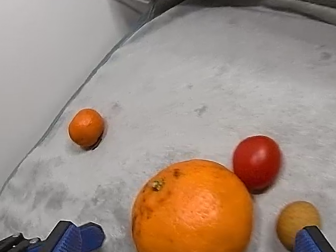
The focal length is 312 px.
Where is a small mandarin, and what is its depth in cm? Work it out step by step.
Location: (86, 128)
Edge pixels: (76, 144), (98, 112)
Apparent size = √((98 − 76)² + (144 − 112)²) = 39 px
Actual size ≈ 3.8 cm
Distance from the camera = focal length × actual size / apparent size = 312 × 3.8 / 39 = 30.4 cm
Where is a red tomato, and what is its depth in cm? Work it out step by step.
Location: (257, 162)
Edge pixels: (241, 140), (275, 181)
Apparent size = √((275 − 241)² + (181 − 140)²) = 53 px
Actual size ≈ 3.3 cm
Distance from the camera = focal length × actual size / apparent size = 312 × 3.3 / 53 = 19.4 cm
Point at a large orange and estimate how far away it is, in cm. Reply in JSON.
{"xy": [193, 219], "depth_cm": 14.9}
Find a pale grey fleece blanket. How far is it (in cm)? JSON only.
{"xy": [232, 67], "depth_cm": 26.2}
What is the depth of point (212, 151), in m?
0.226
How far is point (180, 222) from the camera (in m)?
0.150
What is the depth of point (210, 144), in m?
0.230
